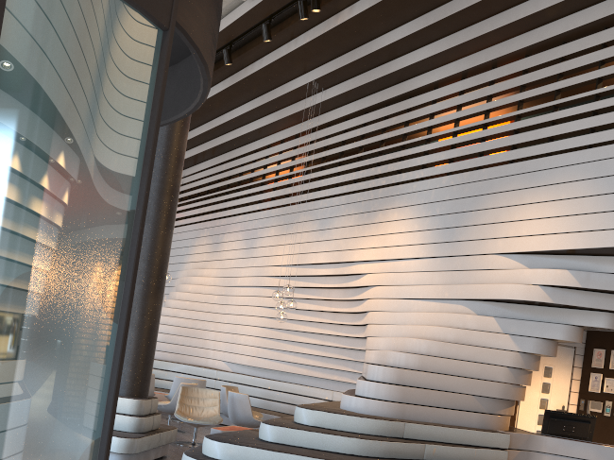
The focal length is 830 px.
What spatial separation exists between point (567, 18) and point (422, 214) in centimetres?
302

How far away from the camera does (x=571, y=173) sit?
28.4ft

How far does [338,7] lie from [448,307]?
4.19 m

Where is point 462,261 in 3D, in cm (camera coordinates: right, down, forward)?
(187, 37, 996)

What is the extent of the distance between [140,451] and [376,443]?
2.55 meters

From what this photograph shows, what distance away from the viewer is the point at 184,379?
1391 cm

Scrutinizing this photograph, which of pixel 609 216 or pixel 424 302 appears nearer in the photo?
pixel 609 216

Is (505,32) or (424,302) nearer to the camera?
(505,32)

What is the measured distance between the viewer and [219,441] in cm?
752

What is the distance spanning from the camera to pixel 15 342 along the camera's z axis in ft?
7.14

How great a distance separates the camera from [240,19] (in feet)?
39.7

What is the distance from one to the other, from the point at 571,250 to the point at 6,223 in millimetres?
7275

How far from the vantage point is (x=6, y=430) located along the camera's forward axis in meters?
2.16

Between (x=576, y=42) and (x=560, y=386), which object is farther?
(x=560, y=386)

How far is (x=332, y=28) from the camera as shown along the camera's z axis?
1142cm

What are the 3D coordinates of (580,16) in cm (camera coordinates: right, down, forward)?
(285, -221, 886)

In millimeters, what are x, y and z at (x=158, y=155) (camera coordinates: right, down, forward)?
(-1642, -812, 9441)

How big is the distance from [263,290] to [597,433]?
631cm

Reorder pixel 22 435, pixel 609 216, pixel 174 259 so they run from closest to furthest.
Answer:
pixel 22 435
pixel 609 216
pixel 174 259

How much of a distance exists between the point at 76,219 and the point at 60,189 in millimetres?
97

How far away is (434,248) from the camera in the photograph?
10.5 meters

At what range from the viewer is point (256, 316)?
14.9 metres

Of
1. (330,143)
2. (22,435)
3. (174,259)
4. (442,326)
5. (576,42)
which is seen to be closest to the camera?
(22,435)
